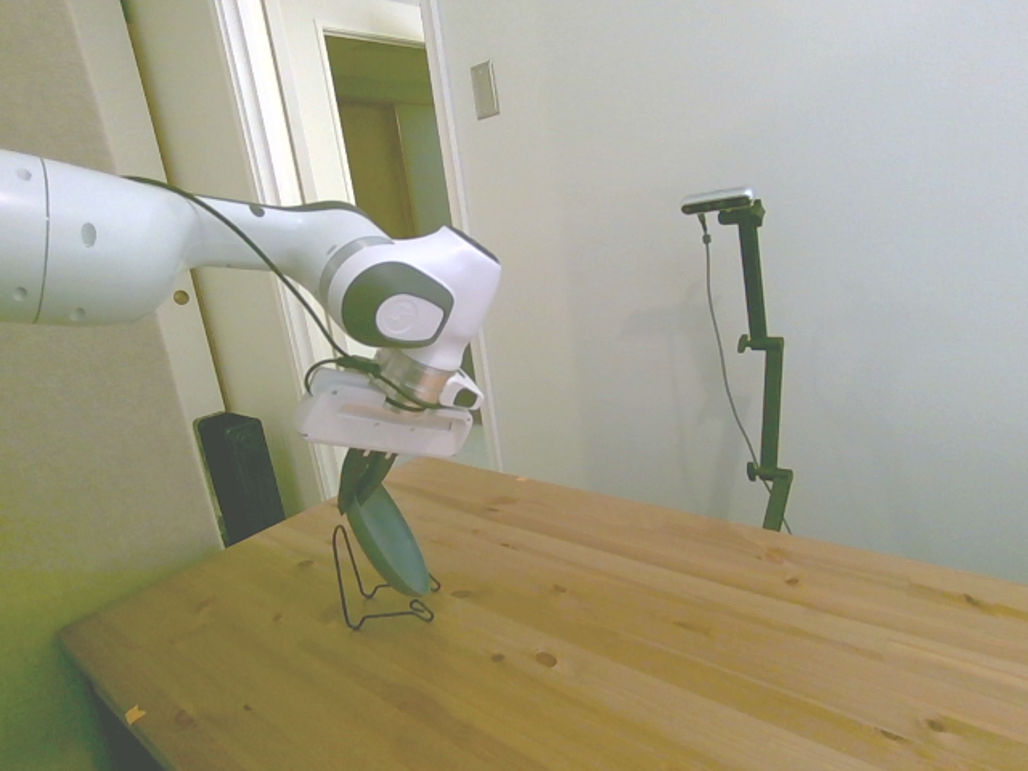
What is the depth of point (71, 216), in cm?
39.2
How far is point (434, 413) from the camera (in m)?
0.708
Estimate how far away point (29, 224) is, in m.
0.377
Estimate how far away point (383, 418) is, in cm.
67.9
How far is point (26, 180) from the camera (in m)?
0.381
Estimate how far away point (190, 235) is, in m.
0.518
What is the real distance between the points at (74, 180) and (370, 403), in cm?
32.7
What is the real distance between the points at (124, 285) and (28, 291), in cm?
5.2
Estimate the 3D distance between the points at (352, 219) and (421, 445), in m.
0.261
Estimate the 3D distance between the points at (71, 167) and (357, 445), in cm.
36.8
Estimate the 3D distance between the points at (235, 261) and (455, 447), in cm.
31.3
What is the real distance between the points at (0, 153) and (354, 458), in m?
0.412
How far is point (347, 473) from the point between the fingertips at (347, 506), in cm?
4.9
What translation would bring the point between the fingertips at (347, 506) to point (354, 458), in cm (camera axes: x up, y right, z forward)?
6.1, 1.7, -3.8
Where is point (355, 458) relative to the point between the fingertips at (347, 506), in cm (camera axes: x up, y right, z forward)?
6.1, 2.0, -4.2
